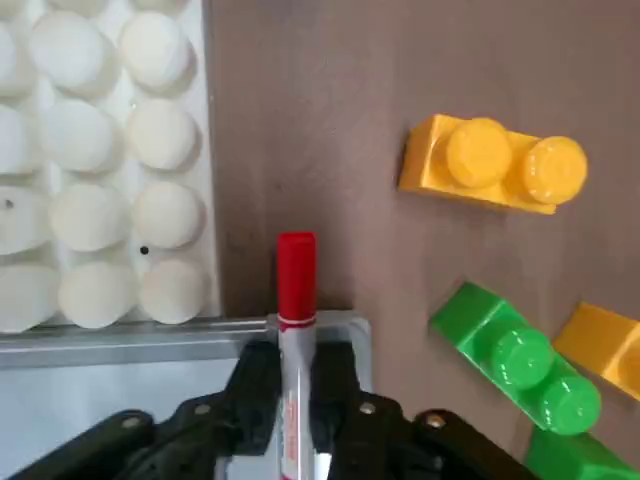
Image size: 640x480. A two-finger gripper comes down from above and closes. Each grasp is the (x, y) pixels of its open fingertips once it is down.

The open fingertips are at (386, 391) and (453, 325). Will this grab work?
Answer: No

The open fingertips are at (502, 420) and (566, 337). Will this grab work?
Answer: Yes

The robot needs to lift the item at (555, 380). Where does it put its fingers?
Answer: [[468, 393], [544, 315]]

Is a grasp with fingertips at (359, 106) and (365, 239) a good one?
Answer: No

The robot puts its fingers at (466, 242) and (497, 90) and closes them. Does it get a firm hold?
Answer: Yes

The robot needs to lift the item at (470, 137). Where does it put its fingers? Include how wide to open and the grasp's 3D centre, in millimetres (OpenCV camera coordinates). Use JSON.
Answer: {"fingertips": [[466, 224], [493, 109]], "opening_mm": 53, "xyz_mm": [71, -35, 174]}

